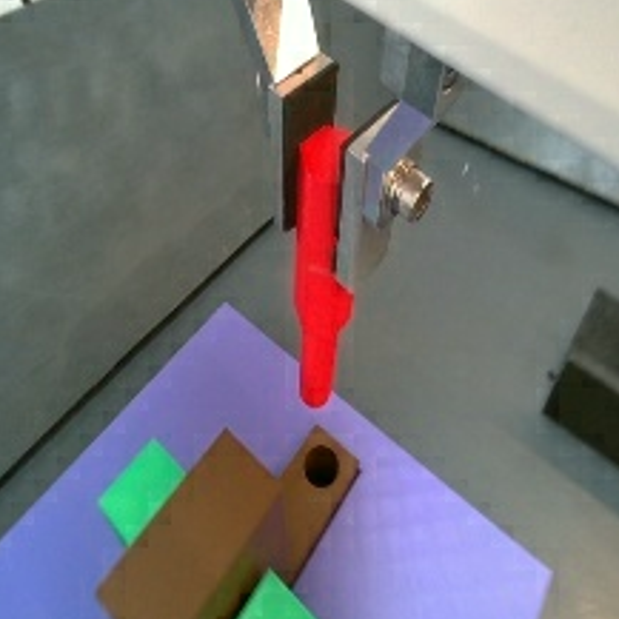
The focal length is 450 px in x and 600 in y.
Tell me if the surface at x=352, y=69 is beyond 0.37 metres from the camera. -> Yes
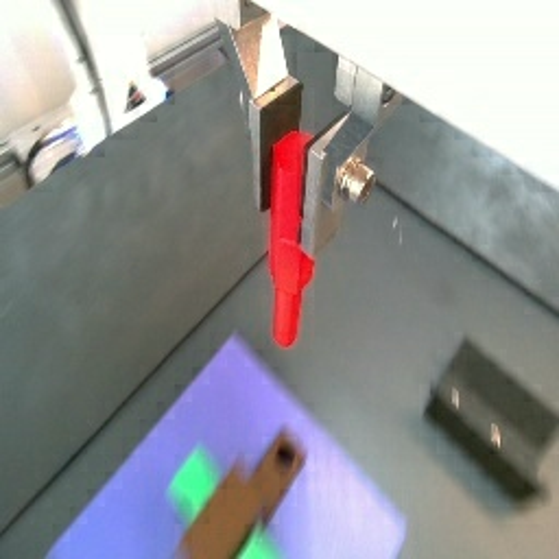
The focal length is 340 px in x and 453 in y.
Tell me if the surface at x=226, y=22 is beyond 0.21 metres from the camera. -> No
